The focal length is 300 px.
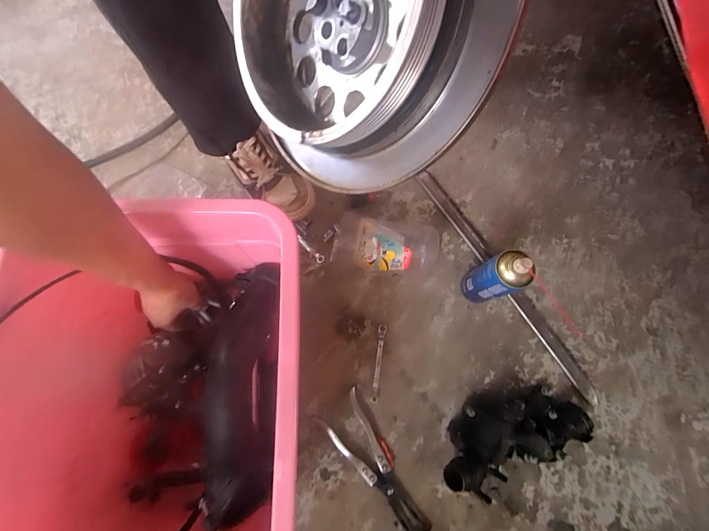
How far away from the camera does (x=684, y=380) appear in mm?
586

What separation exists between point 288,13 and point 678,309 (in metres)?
0.89

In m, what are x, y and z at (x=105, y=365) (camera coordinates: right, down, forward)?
(-0.368, 0.148, 0.445)

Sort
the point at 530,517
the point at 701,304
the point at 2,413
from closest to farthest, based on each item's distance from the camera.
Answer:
1. the point at 2,413
2. the point at 530,517
3. the point at 701,304

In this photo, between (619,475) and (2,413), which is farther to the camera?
(619,475)

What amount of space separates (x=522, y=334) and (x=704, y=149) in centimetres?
63.5

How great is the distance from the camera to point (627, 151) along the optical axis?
2.311ft

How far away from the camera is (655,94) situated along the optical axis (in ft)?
2.42

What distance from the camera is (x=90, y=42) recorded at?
0.80 m

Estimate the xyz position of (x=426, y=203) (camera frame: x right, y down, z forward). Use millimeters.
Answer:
(161, -137, 670)

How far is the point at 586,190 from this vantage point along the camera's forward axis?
0.69 metres

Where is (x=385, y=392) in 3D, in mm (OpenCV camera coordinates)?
(58, 238, 563)

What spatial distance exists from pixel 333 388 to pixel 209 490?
0.801 feet

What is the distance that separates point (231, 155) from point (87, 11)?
739 millimetres

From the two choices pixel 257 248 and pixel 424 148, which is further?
pixel 257 248

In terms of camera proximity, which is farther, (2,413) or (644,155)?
(644,155)

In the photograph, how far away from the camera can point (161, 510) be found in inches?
18.74

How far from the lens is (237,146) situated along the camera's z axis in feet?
1.87

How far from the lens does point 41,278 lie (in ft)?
1.20

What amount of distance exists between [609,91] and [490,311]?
0.67 m

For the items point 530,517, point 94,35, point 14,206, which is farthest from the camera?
point 94,35

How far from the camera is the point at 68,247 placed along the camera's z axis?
0.796 feet

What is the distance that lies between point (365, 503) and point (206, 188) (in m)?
0.69
